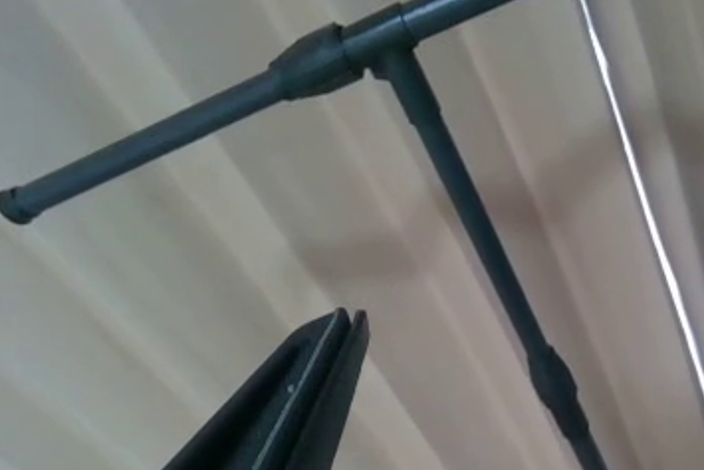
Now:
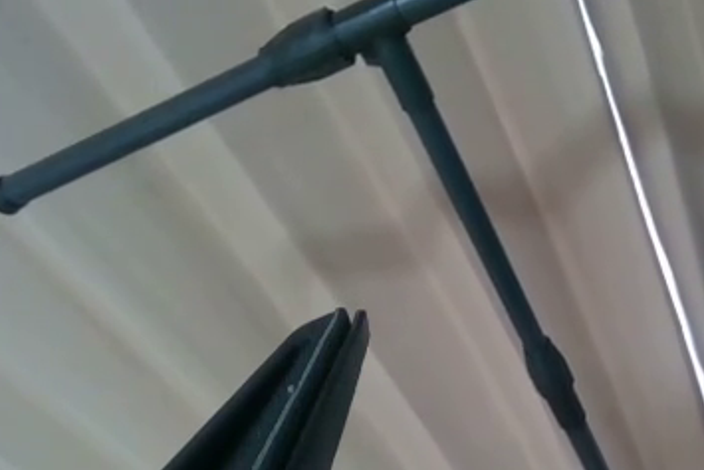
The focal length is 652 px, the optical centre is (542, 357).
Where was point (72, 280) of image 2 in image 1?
[80, 287]
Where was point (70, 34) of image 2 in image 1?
[82, 46]
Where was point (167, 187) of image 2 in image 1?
[175, 196]
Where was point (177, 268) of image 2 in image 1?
[184, 276]
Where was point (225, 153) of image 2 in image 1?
[227, 162]
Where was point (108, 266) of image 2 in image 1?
[116, 273]
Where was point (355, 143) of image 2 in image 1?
[361, 154]
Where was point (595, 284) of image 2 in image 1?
[598, 294]
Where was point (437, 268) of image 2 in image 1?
[440, 277]
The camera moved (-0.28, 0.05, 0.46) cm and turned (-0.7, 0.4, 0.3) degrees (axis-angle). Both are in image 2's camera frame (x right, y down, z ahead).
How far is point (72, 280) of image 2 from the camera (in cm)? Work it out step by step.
Same point in image 1: (80, 287)
Lens distortion: small
Without the rotation = (80, 287) rotated by (0.7, -0.4, -0.3) degrees = (72, 281)
Parallax in y = 281 - 280 = 1 px, too small to triangulate
Depth by eye ~ 78.4 cm
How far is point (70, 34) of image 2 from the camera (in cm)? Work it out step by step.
Same point in image 1: (82, 46)
Lens distortion: small
Without the rotation = (82, 46) rotated by (0.7, -0.4, -0.3) degrees = (71, 37)
Parallax in y = 37 - 34 = 3 px, too small to triangulate
Depth by eye ~ 62.0 cm
